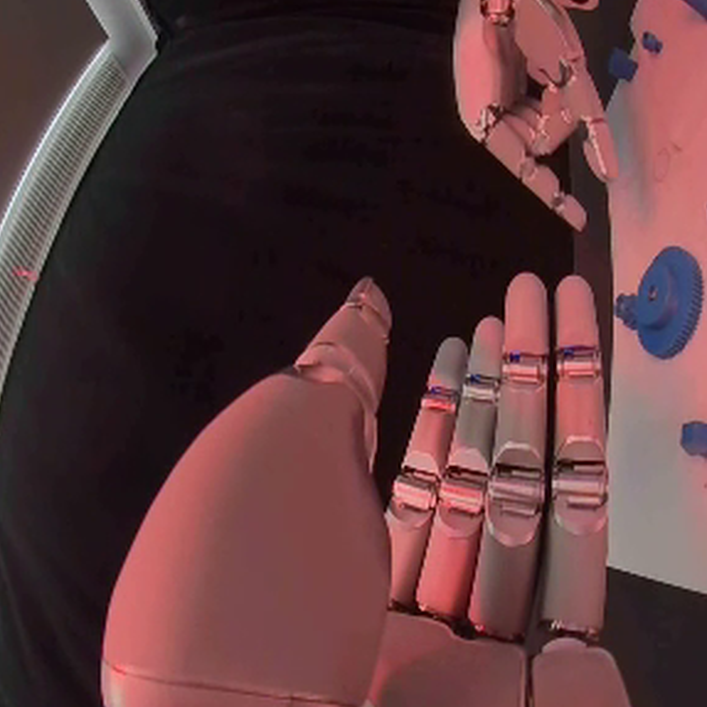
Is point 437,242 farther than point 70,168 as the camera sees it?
No

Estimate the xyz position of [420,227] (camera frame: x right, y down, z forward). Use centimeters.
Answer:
(12.4, -19.0, 61.5)

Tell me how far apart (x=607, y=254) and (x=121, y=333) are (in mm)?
885

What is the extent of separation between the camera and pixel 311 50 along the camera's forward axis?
813 millimetres

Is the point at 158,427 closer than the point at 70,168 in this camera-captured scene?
Yes

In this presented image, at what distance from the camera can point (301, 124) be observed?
734 mm

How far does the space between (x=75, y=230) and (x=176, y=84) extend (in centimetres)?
48.6

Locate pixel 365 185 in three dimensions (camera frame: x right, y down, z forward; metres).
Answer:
(0.025, -0.273, 0.658)

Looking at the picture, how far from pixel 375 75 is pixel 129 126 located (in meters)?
0.796

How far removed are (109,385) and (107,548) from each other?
0.297m

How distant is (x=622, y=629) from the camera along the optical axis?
6.43 inches

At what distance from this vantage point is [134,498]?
578mm

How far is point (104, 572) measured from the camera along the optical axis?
21.71 inches

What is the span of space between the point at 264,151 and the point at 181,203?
8.88 inches

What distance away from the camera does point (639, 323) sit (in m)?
0.209

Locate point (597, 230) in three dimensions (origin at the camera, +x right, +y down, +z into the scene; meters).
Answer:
(0.254, -0.112, 0.294)

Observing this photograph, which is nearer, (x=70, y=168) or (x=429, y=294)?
(x=429, y=294)

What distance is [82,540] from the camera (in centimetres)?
58.0

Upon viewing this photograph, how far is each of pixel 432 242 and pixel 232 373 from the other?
1.362 feet

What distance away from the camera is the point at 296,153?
0.711m

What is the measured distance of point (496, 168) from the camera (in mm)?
638
